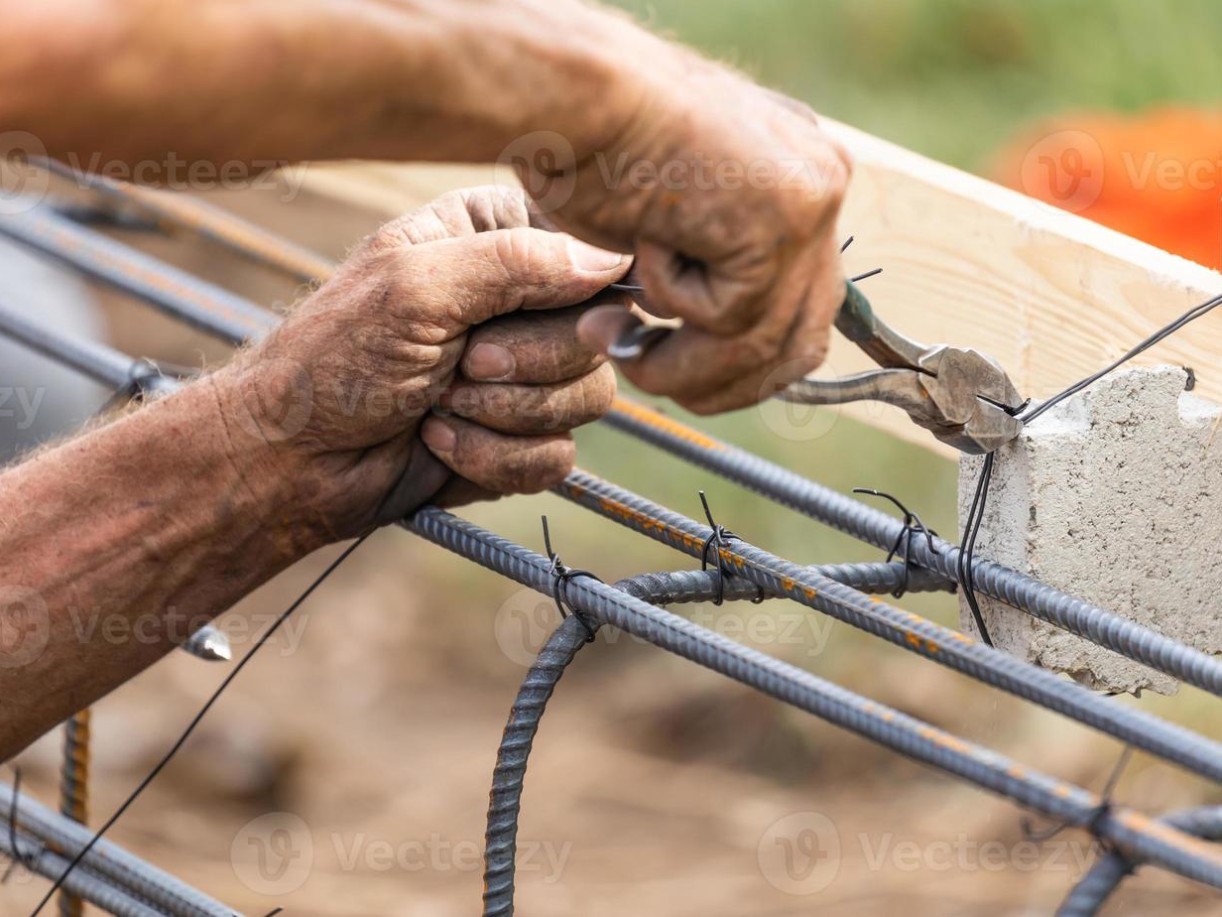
Is the point at (1133, 336) less than 16 inches away from where the picture was taken? Answer: No.
How far does the pliers at pixel (902, 382) lie from the point of view of this shot (inches)? No need to be exact. Answer: 29
Camera-to-concrete spacer block range (inches)? No need to be exact. Answer: 31
